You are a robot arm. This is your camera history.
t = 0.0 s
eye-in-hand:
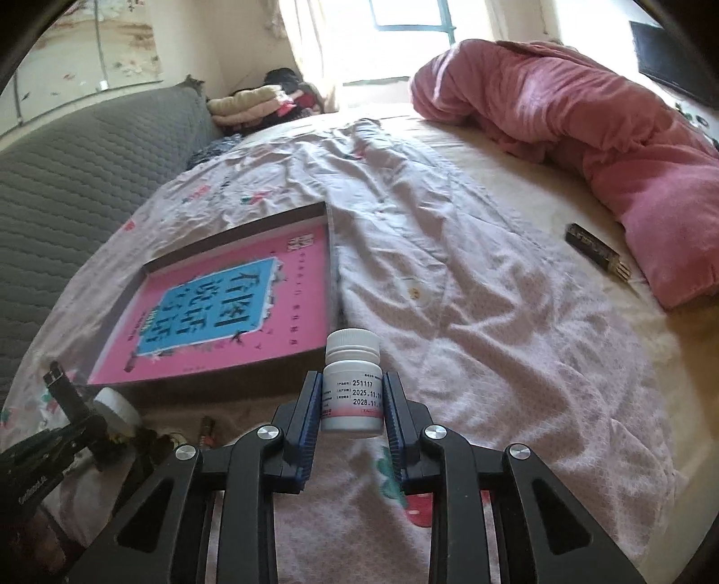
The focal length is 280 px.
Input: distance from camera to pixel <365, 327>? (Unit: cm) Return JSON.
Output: {"answer_cm": 18.6}
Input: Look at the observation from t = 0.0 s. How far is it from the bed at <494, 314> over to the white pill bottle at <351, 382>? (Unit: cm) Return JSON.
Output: {"answer_cm": 13.5}
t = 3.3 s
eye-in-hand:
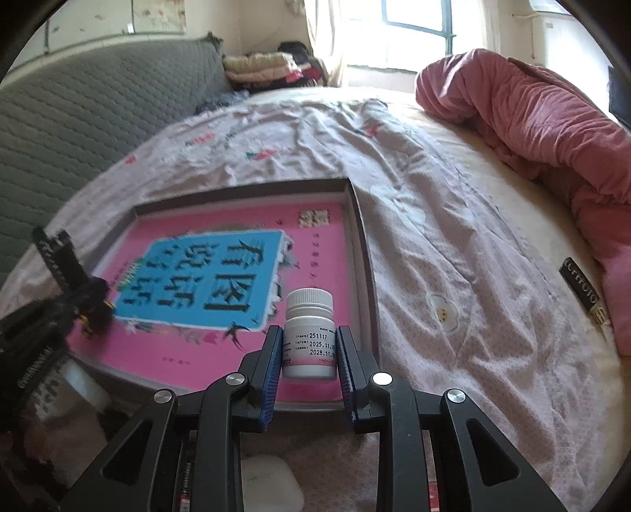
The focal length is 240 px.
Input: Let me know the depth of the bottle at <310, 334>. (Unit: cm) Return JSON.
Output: {"answer_cm": 10.8}
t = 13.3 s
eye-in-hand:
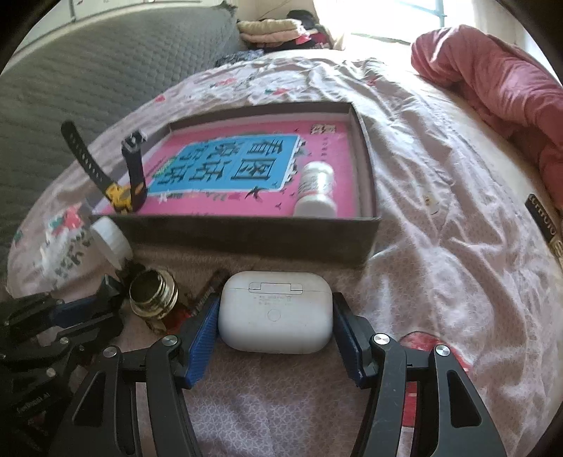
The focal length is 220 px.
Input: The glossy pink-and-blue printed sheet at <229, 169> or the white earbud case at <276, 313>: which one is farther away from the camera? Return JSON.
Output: {"answer": "glossy pink-and-blue printed sheet"}
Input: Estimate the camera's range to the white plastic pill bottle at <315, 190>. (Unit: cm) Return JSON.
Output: {"answer_cm": 12.6}
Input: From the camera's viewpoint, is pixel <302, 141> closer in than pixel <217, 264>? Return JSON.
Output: {"answer": false}
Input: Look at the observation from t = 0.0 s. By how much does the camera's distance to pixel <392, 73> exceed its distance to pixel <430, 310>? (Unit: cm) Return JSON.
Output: {"answer_cm": 181.2}
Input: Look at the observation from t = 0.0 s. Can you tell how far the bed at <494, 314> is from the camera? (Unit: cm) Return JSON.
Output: {"answer_cm": 18.7}
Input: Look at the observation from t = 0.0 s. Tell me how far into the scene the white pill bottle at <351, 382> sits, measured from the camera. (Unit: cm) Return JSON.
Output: {"answer_cm": 10.4}
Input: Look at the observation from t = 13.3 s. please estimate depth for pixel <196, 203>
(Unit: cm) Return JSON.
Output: {"answer_cm": 18.0}
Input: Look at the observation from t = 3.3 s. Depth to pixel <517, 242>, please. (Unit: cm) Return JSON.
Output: {"answer_cm": 20.8}
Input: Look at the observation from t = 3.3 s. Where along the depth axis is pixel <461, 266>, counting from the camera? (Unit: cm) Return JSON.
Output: {"answer_cm": 19.2}
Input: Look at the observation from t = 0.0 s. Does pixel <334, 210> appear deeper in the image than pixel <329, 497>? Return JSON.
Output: {"answer": true}
